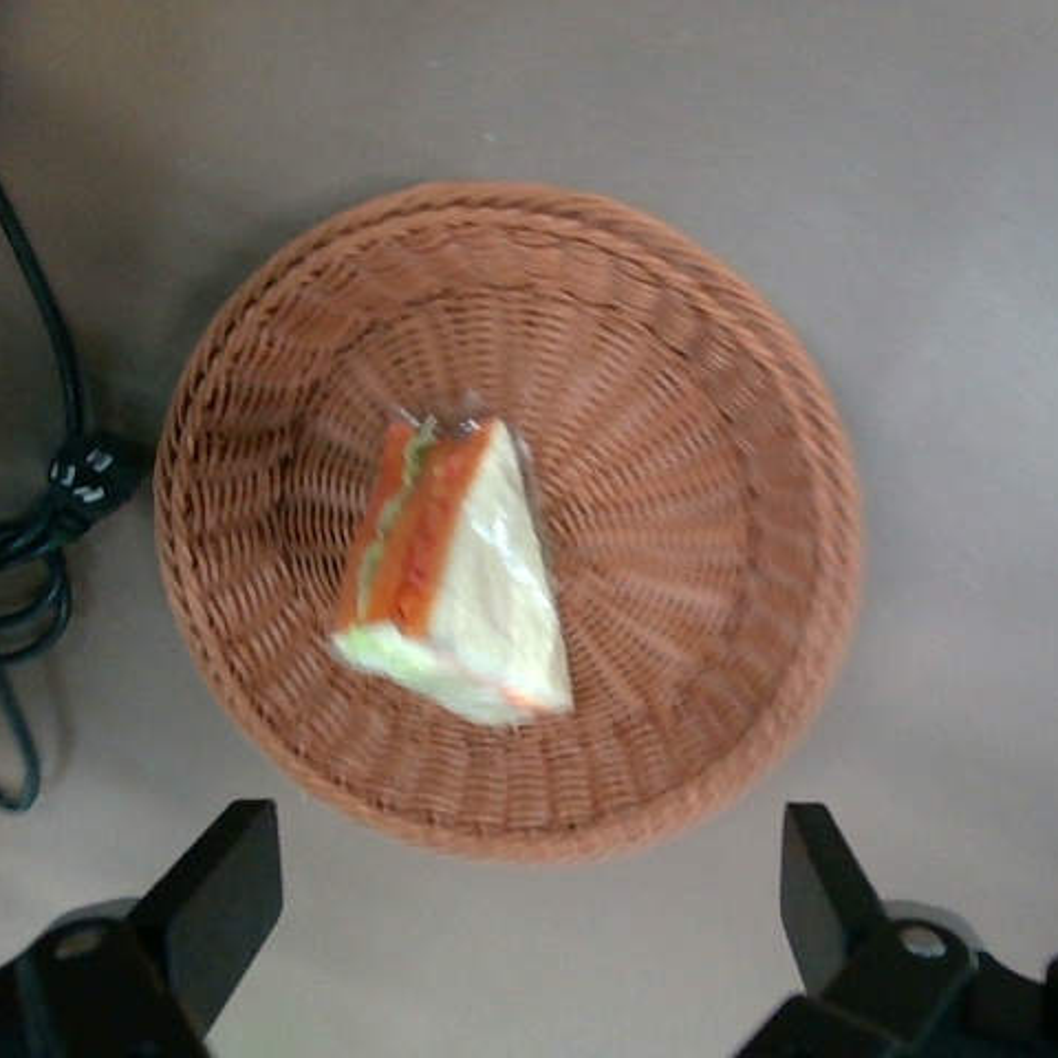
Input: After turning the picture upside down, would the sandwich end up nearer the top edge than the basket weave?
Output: yes
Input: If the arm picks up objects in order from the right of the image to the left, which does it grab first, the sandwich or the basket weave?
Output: the basket weave
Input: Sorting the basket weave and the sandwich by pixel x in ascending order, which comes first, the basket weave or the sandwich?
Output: the sandwich
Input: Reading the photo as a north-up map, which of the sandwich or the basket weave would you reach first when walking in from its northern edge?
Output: the basket weave
